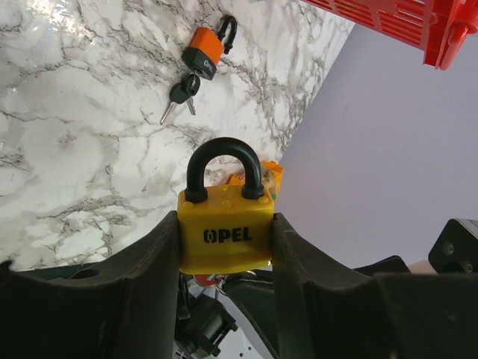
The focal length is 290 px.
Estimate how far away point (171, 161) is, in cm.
39.7
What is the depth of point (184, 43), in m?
0.320
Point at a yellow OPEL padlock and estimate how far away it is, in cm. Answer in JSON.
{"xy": [225, 220], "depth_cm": 12.8}
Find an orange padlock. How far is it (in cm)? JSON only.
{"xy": [202, 56], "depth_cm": 31.9}
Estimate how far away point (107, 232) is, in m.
0.362
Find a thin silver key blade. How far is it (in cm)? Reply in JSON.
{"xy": [173, 105], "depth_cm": 34.5}
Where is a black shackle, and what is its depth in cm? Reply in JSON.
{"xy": [219, 146], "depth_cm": 12.4}
